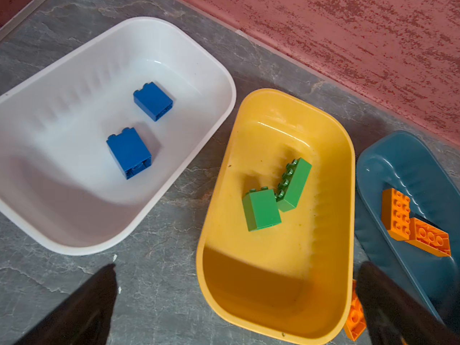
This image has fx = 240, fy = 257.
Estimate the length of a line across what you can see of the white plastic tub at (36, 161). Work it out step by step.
True size ~ 24.7 cm
Opposite edges: (12, 221), (177, 28)
Size in pixels = sqrt((177 - 12)**2 + (221 - 28)**2) = 254 px
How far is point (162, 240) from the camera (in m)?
0.27
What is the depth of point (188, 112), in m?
0.34
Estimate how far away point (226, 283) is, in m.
0.27
